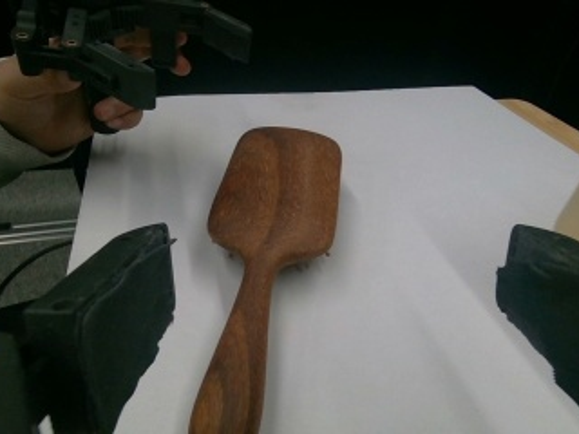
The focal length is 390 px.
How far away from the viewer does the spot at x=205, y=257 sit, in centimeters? 27.0 cm.
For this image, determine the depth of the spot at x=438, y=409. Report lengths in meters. 0.196 m.
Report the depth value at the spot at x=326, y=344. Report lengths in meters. 0.222 m.
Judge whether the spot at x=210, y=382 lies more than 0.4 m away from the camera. No.
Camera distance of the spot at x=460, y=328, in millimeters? 235 mm.
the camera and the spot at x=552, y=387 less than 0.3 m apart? Yes.
